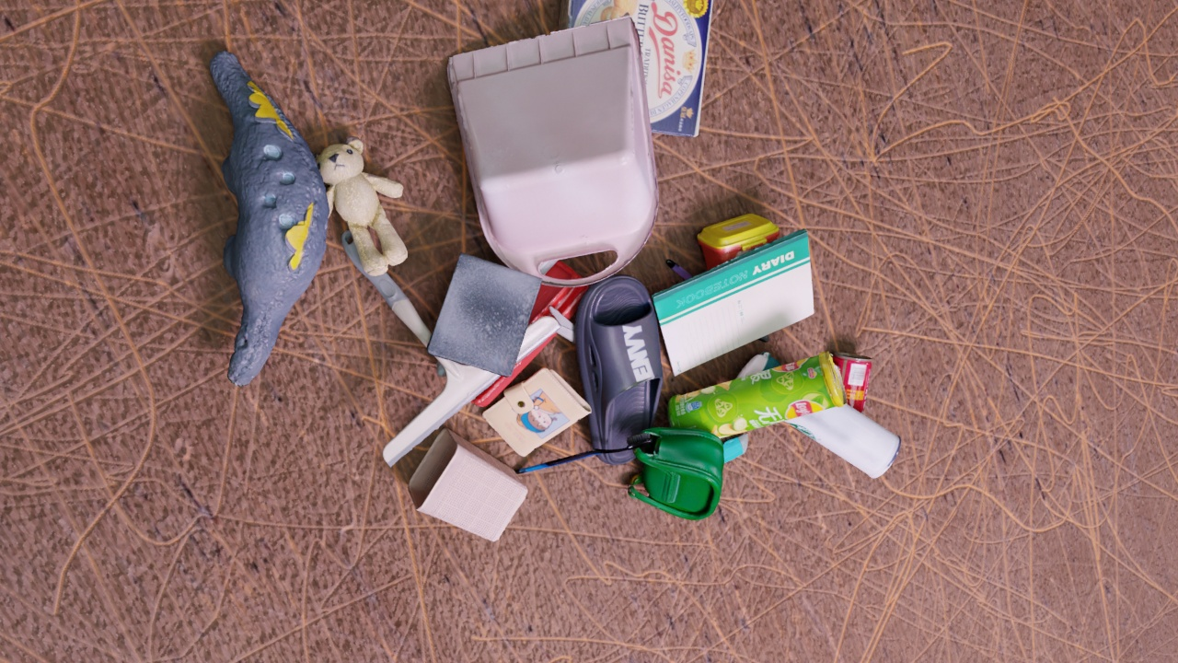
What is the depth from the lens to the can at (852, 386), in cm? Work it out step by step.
Opposite edges: (857, 355), (858, 413)
Physical size across the line of sight ≈ 8.2 cm
Size in pixels = √((858 - 857)² + (413 - 355)²) = 58 px
Focal length ≈ 840 px
Distance from the camera = focal length · physical size / size in pixels = 840 · 8.2 / 58 = 118.8 cm
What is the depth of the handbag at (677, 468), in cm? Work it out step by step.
Opposite edges: (629, 487), (722, 487)
Physical size across the line of sight ≈ 11.9 cm
Size in pixels = 722 - 629 = 93 px
Distance from the camera = focal length · physical size / size in pixels = 840 · 11.9 / 93 = 107.5 cm
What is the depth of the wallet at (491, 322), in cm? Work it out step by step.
Opposite edges: (498, 264), (466, 365)
Physical size across the line of sight ≈ 11.6 cm
Size in pixels = √((498 - 466)² + (365 - 264)²) = 106 px
Distance from the camera = focal length · physical size / size in pixels = 840 · 11.6 / 106 = 91.9 cm
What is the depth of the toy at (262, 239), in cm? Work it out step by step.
Opposite edges: (228, 51), (247, 384)
Physical size across the line of sight ≈ 35.2 cm
Size in pixels = √((247 - 228)² + (384 - 51)²) = 334 px
Distance from the camera = focal length · physical size / size in pixels = 840 · 35.2 / 334 = 88.5 cm
